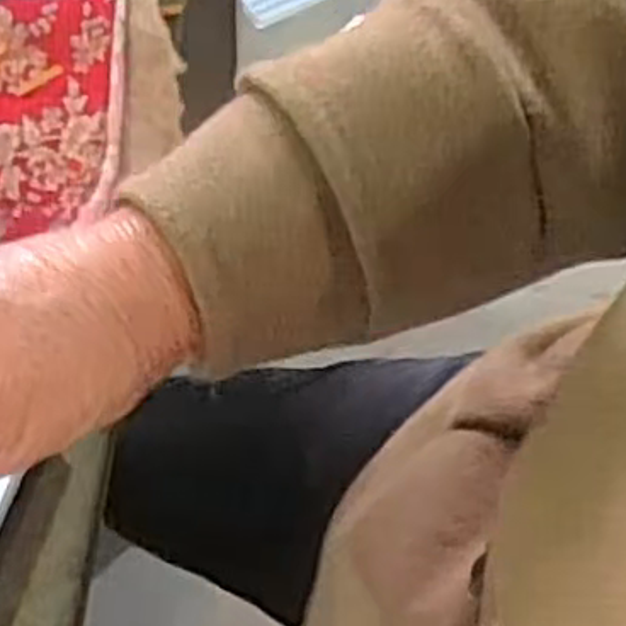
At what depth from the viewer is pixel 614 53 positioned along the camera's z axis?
0.993 feet

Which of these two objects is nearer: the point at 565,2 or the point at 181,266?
the point at 181,266

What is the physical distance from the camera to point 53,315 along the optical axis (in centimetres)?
24.5

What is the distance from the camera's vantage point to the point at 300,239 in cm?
27.4

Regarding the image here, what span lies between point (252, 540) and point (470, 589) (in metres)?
0.257

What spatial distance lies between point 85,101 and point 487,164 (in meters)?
0.203

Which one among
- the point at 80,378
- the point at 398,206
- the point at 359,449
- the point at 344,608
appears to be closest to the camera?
the point at 80,378

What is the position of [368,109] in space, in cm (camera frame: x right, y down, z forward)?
(1.3, -5.1, 28.0)

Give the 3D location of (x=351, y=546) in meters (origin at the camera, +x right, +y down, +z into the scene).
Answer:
(0.015, 0.096, 0.455)

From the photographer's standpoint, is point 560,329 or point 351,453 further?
point 351,453

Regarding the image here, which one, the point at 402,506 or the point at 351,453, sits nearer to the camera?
the point at 402,506

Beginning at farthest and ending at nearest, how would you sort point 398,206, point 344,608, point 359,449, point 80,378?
point 359,449 → point 344,608 → point 398,206 → point 80,378

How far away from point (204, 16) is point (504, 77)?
24.14 inches

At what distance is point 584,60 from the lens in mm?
303

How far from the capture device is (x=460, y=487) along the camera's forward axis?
429 millimetres

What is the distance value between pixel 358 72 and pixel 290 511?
1.225 ft

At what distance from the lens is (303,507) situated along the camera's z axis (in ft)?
2.012

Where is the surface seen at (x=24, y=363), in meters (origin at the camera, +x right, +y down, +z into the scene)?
(-0.064, 0.011, 0.239)

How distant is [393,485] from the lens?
18.15 inches

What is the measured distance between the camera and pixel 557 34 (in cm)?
30.5

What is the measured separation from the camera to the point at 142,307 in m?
0.258

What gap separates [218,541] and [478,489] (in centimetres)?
24.5
